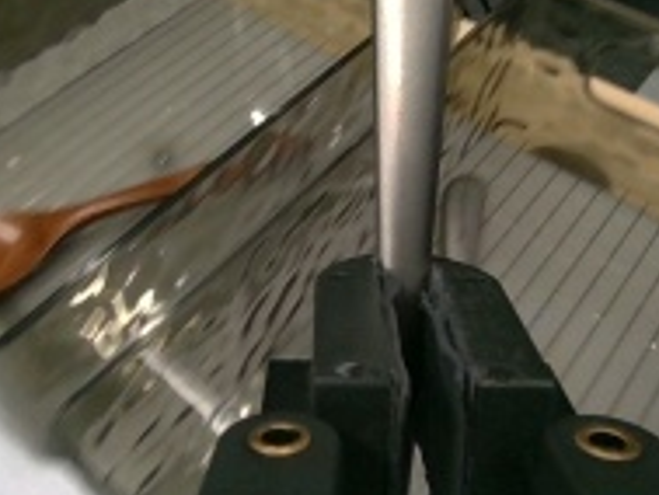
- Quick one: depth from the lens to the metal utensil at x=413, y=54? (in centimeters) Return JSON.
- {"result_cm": 8.4}
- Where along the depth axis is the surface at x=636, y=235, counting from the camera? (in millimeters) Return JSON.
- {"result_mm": 328}
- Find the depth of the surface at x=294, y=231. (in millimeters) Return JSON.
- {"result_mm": 291}
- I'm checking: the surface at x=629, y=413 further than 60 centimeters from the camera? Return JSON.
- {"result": false}
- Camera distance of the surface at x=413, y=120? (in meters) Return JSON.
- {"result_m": 0.086}
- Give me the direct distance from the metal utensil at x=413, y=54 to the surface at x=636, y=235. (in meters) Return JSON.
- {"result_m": 0.273}
